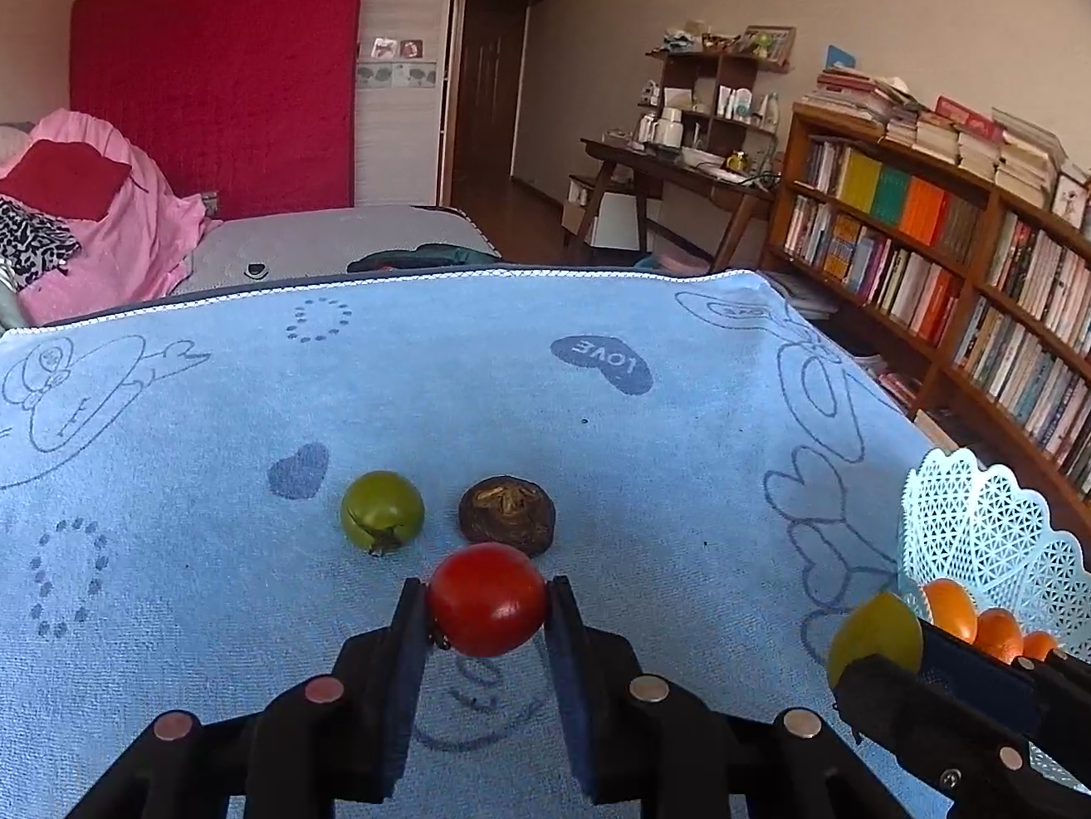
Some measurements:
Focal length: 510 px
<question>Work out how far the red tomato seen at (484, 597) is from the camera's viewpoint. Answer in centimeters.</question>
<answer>It's about 11.2 centimeters away.</answer>
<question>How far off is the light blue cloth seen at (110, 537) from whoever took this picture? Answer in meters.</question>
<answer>The light blue cloth seen at (110, 537) sits about 0.190 meters away.</answer>
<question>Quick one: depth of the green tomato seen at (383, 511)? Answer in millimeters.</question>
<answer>Somewhere near 198 millimeters.</answer>
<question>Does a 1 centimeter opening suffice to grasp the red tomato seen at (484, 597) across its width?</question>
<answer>nope</answer>
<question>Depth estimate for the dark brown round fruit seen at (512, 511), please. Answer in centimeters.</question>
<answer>Approximately 21.0 centimeters.</answer>
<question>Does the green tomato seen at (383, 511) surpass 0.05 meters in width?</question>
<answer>nope</answer>
